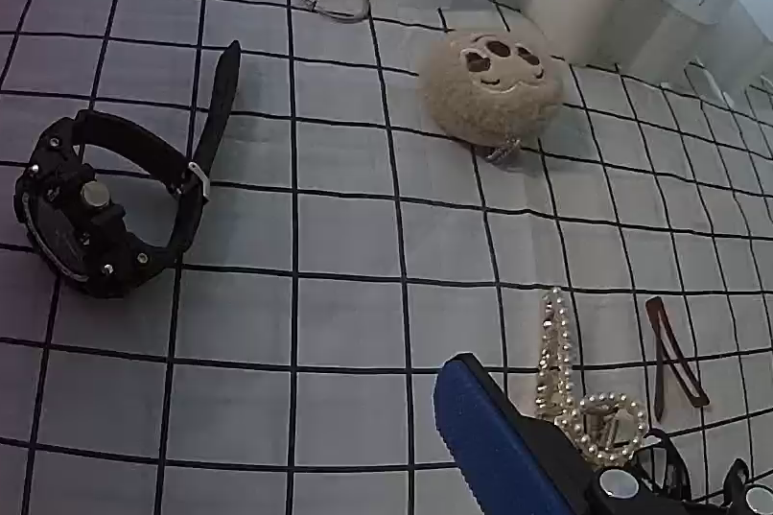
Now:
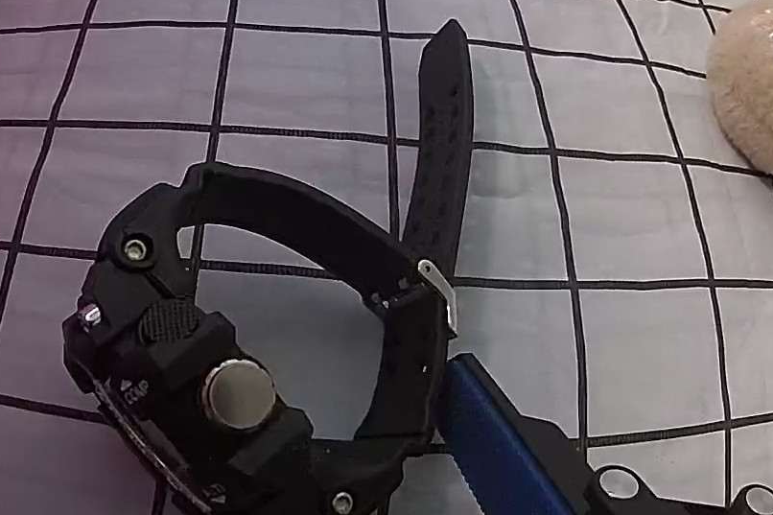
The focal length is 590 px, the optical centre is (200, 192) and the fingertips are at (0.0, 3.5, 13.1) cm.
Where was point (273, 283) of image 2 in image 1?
[122, 180]
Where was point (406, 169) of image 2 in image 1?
[199, 124]
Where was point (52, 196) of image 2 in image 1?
out of view
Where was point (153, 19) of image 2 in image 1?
[60, 31]
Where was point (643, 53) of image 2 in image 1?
[378, 61]
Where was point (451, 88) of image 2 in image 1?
[228, 81]
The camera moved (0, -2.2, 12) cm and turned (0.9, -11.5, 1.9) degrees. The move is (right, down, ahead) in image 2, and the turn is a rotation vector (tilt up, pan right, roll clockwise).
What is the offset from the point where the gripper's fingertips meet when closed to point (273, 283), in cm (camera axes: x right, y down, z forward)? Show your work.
In image 1: (122, 180)
Lens distortion: small
With the camera's turn undone = (122, 180) rotated by (-0.9, 11.5, -1.9) degrees = (241, 190)
Shift in y = 190 − 283 = -93 px
Pixels from centre = 190 − 192 = -2 px
Depth = (focal length × move down − pixels from centre × move ahead) ÷ shift = (590 × (-2.2) − (-2) × 12) ÷ (-93) = (-1298 − (-24)) ÷ (-93) = -1274 ÷ (-93) = 13.7 cm
Right of the camera = (x − centre x) × depth ÷ focal length = (273 − 200) × 13.7 ÷ 590 = 1.7 cm
Down from the camera = (y − centre y) × depth ÷ focal length = (283 − 192) × 13.7 ÷ 590 = 2.1 cm
Offset = (right, down, depth) − fingertips = (1.7, 2.1, 13.7) − (0.0, 3.5, 13.1) = (1.7, -1.4, 0.6) cm
Between the fingers? maybe
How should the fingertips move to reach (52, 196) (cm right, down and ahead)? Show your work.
In image 1: out of view, so can't triangulate
Depth ≈ 15.5 cm
Right of the camera = (x − centre x) × depth ÷ focal length = (52 − 200) × 15.5 ÷ 590 = -3.9 cm
Down from the camera = (y − centre y) × depth ÷ focal length = (196 − 192) × 15.5 ÷ 590 = 0.1 cm
Offset = (right, down, depth) − fingertips = (-3.9, 0.1, 15.5) − (0.0, 3.5, 13.1) = (-3.9, -3.4, 2.4) cm
Between the fingers? no
